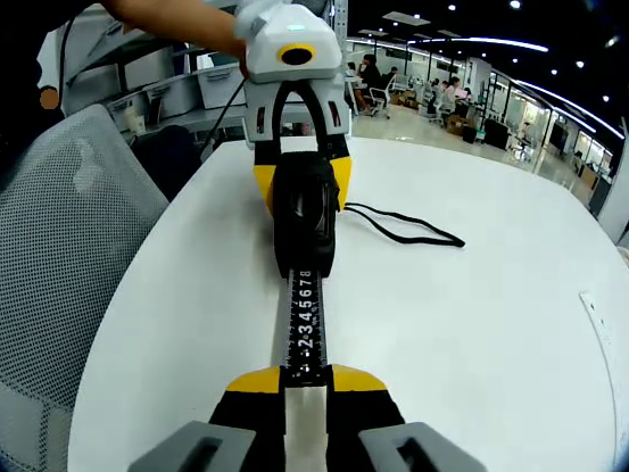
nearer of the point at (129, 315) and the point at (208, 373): point at (208, 373)
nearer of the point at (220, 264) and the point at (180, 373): point at (180, 373)
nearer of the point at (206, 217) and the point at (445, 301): point at (445, 301)
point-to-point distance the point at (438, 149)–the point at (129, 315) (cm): 64
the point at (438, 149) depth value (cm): 50
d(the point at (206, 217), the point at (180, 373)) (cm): 19
